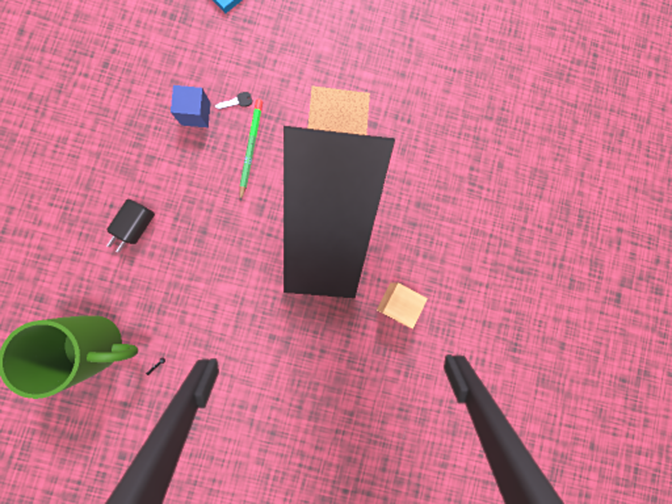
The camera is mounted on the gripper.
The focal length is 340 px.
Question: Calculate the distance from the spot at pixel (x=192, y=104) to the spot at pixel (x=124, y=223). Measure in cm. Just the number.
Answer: 16.3

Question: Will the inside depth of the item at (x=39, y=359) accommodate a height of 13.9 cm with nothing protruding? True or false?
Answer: false

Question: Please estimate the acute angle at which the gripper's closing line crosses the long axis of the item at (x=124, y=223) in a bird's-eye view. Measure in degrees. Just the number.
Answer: 60

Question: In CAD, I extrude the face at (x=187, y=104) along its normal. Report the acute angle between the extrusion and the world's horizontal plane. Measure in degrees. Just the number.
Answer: 90

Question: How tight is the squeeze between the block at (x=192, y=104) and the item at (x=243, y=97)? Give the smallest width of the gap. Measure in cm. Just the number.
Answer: 0.7

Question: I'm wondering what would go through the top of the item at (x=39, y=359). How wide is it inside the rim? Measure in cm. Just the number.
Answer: 6.6

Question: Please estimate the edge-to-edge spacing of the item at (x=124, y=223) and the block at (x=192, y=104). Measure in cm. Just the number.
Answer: 11.3

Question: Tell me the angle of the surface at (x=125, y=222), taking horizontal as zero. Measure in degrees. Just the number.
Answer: 1

